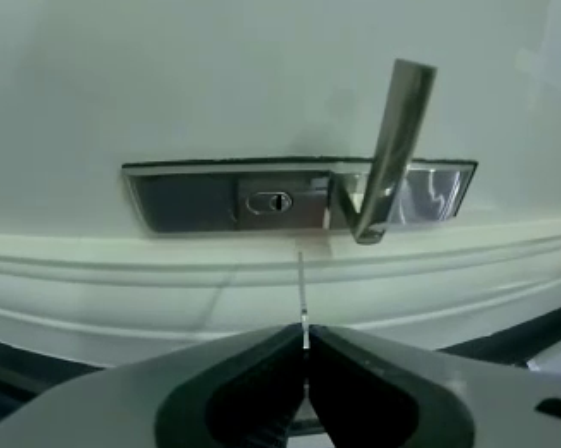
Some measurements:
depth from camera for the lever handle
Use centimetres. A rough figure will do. 14
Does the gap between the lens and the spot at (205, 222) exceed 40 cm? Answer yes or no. no
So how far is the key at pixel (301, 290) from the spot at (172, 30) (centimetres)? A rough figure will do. 24
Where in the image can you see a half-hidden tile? half-hidden tile not visible
